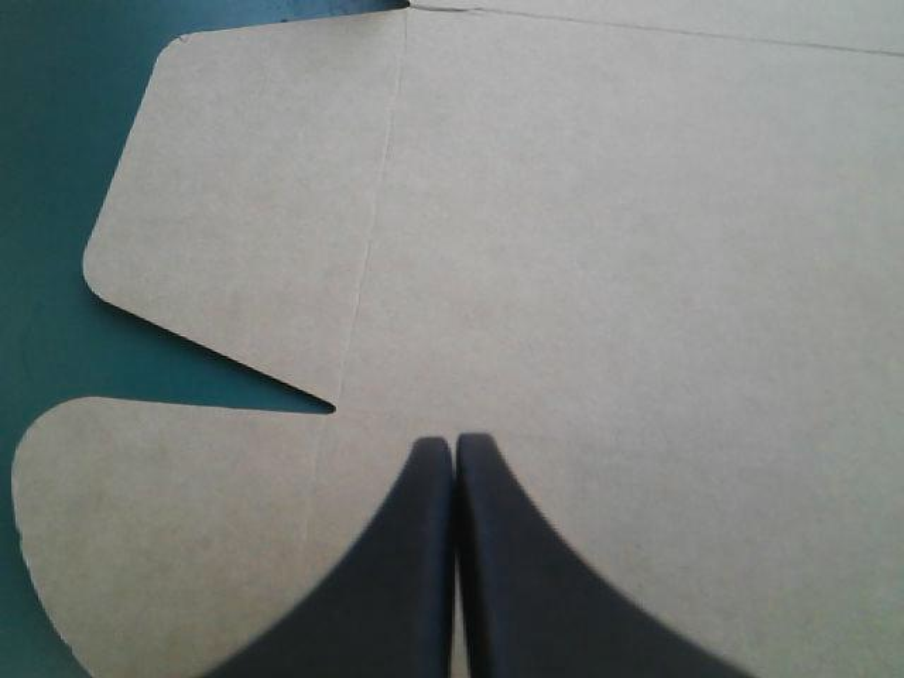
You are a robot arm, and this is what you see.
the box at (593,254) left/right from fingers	Right: 5.3 cm
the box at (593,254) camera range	25.4 cm
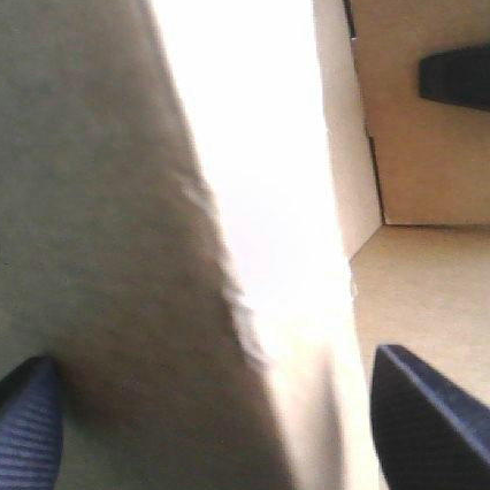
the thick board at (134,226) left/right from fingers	Left: 1.4 cm
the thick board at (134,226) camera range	8.9 cm
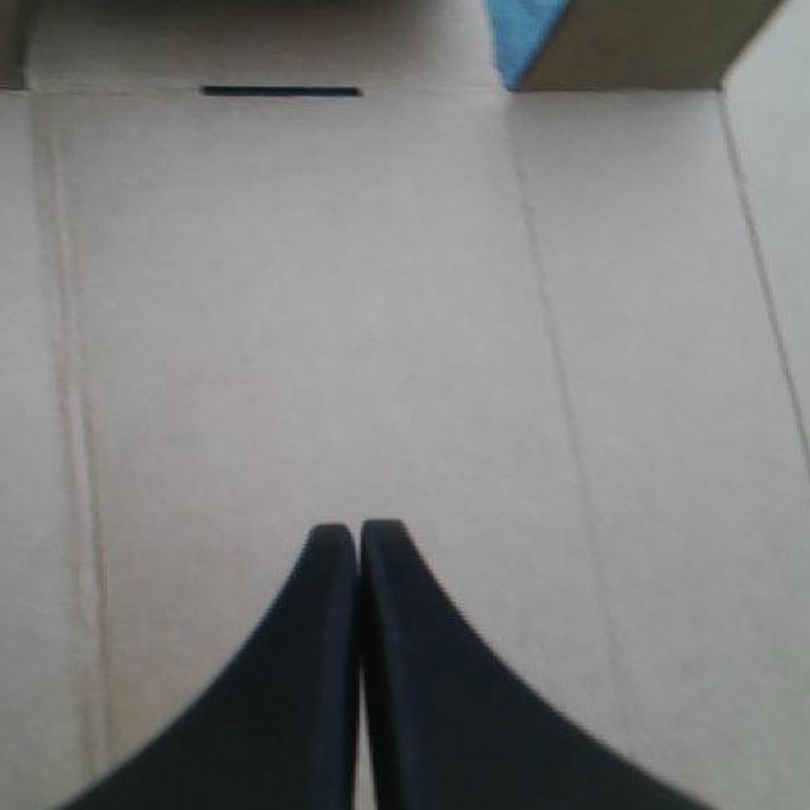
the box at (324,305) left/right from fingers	Left: 0.9 cm
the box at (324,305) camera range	30.0 cm
